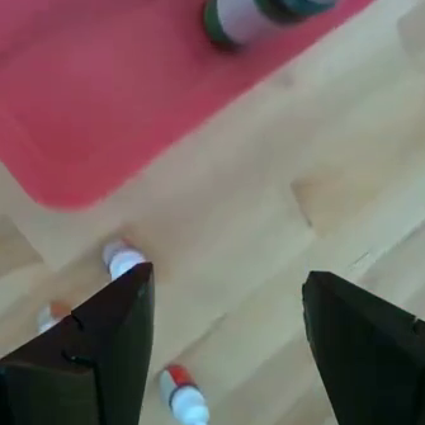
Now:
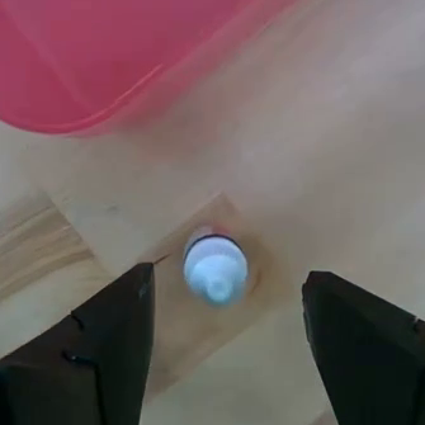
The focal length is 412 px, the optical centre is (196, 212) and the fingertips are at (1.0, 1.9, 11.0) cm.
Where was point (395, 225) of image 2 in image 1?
[224, 237]
